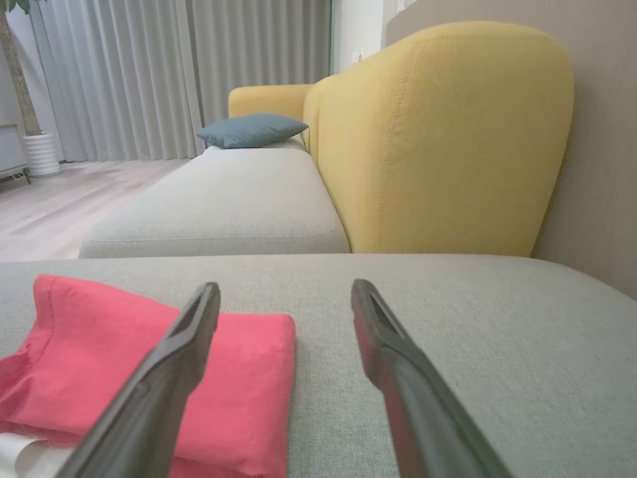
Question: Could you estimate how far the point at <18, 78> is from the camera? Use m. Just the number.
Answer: 2.639

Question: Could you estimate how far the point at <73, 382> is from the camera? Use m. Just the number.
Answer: 0.183

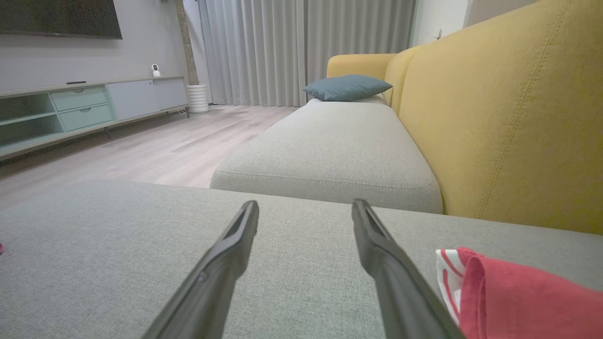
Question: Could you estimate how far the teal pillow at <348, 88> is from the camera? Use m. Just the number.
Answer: 1.489

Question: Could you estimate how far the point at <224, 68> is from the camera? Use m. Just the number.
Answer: 3.696

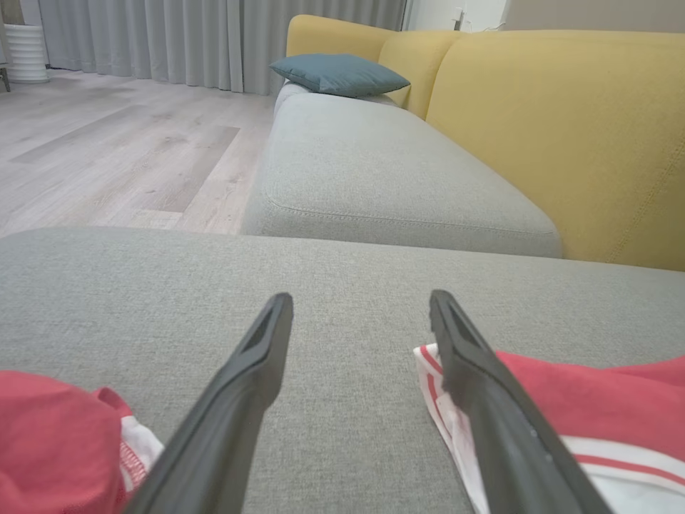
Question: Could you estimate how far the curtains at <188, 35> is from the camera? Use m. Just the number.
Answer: 3.099

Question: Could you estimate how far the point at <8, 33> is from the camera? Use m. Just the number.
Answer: 2.274

